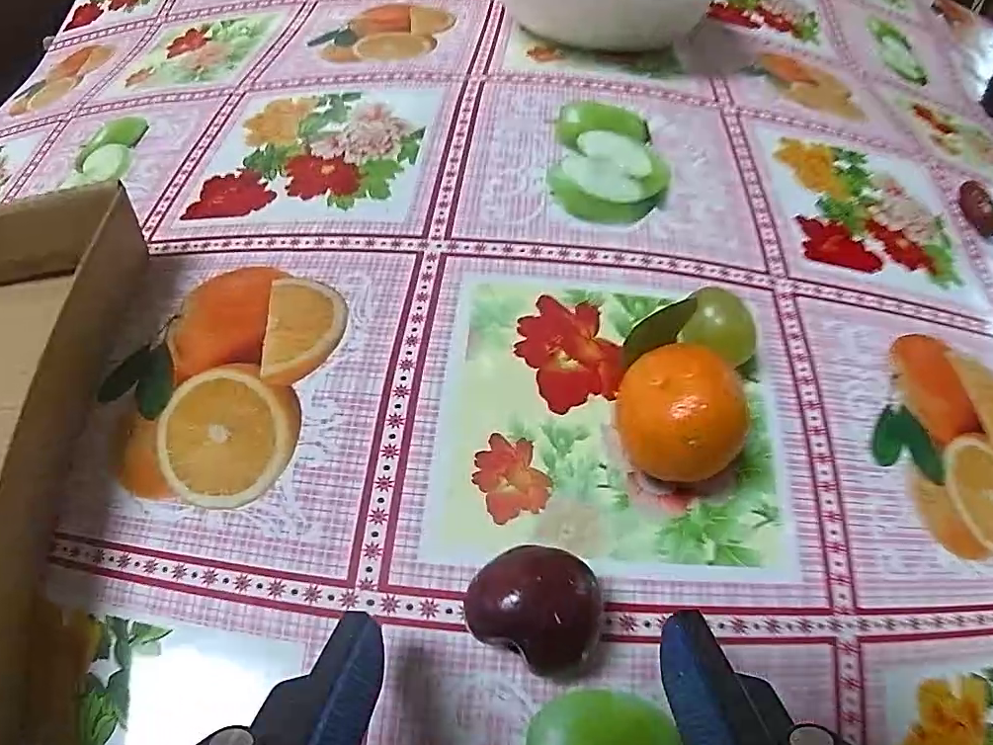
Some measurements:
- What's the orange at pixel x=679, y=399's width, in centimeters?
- 3.3 cm.
